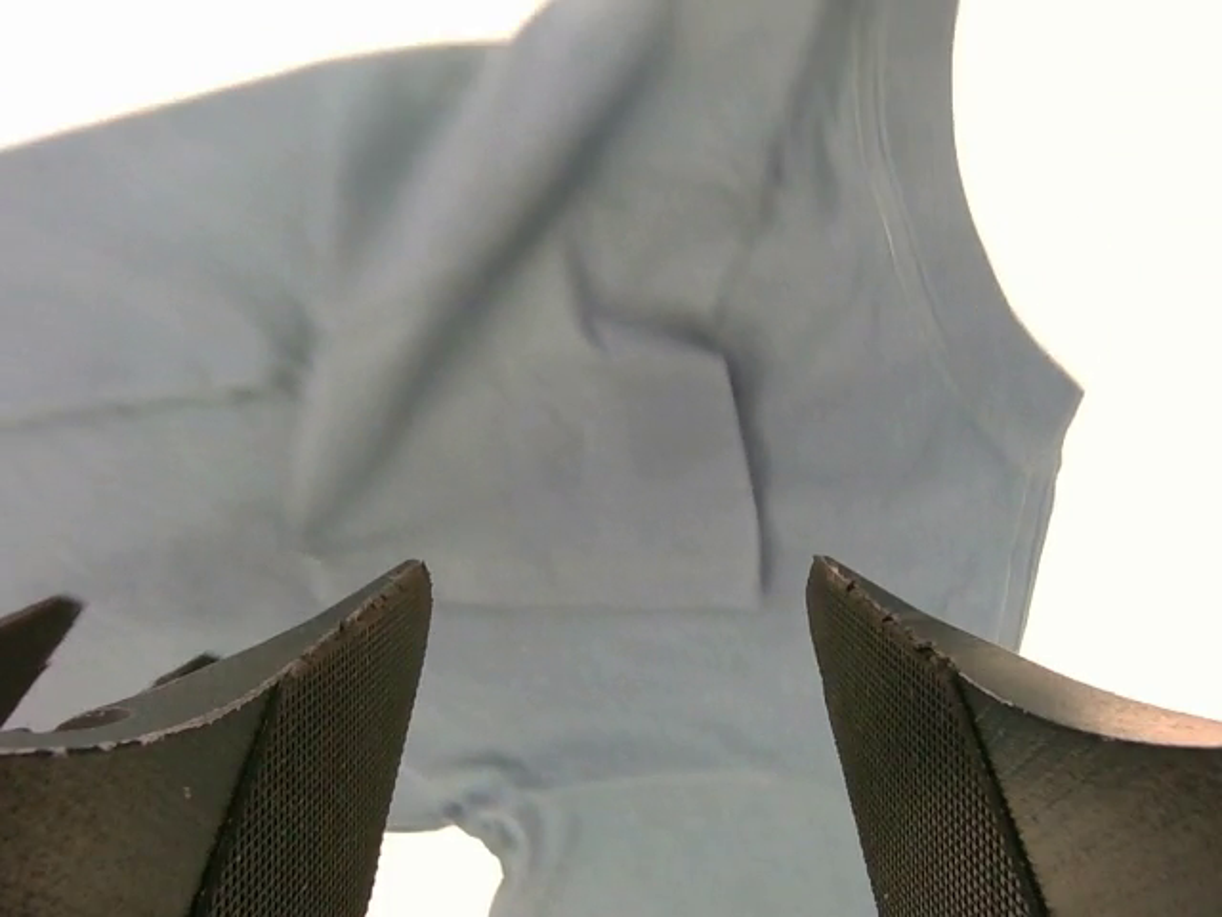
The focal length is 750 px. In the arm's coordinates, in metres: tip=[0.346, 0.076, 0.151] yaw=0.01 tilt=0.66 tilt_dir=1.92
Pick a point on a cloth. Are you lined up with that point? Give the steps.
Cloth: at (608, 316)
Spot straight below the gripper: (718, 425)
Gap right in the picture ≈ -0.041 m
Gap up in the picture ≈ 0.038 m
Picture right, in the arm's axes = (cos(yaw), sin(yaw)) = (cos(0.01), sin(0.01)) = (1.000, 0.010)
Picture up, in the arm's axes = (-sin(yaw), cos(yaw)) = (-0.010, 1.000)
Move = gap right * picture right + gap up * picture up = -0.041 * (1.000, 0.010) + 0.038 * (-0.010, 1.000) = (-0.041, 0.038) m
Goal = tip + move = (0.346, 0.076) + (-0.041, 0.038) = (0.305, 0.114) m
Length of the move = sqrt((-0.041)^2 + 0.038^2) = 0.056 m
Lined up (within 0.02 m)? 0.056 >= 0.02, so no
